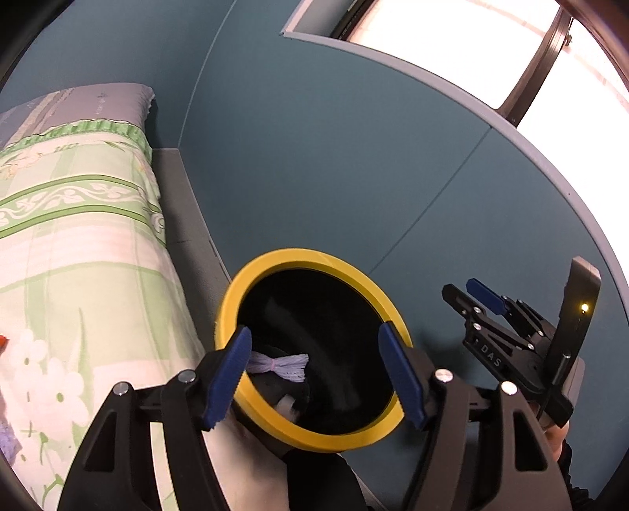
Say the depth of the spot at pixel column 397, row 280. (Unit: cm) Answer: 40.1 cm
The spot at pixel column 185, row 357 nearer to the lens than the spot at pixel column 486, row 379? Answer: yep
Relative to the camera, is the spot at pixel column 359, row 323 farther off than the spot at pixel column 375, row 387? Answer: yep
Distance of the spot at pixel column 486, row 379 relative to the spot at pixel column 397, row 280 (cm)? Answer: 24.2 cm
the spot at pixel column 480, row 163 further from lens than the spot at pixel column 250, row 245 Answer: nope
Determine the distance from the spot at pixel column 359, row 323 to the spot at pixel column 480, row 163. (Unit: cm) Answer: 31.8 cm
